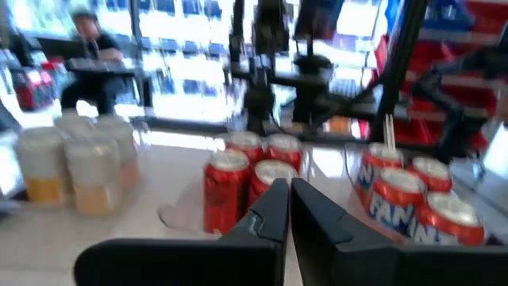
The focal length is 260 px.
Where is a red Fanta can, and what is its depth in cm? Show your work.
Position in the image: (379, 157)
Edges: (355, 186), (392, 149)
Apparent size = sqrt((392 - 355)^2 + (186 - 149)^2) = 52 px
True size ≈ 9.0 cm
Distance = focal length * true size / apparent size = 260 * 9.0 / 52 = 45.0 cm
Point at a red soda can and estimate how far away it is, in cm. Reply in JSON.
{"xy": [445, 222], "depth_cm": 28.3}
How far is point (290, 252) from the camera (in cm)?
37.1
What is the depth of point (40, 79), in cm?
288.0
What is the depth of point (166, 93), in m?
3.144
